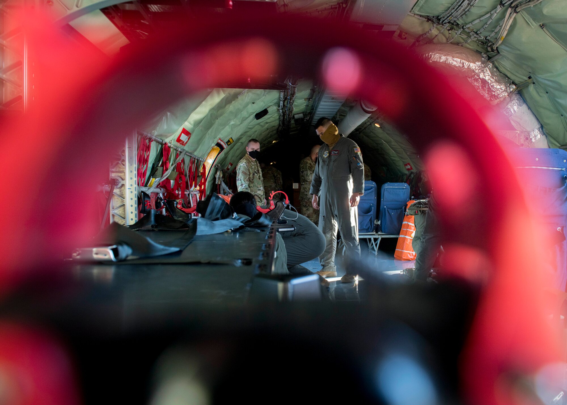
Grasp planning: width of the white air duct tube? The width across the white air duct tube works out to 0.22 m.
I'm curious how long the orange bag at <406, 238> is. Judging from the image, the orange bag at <406, 238> is about 0.66 m long.
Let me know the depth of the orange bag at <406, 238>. In camera coordinates, the orange bag at <406, 238> has a depth of 4.06 m.
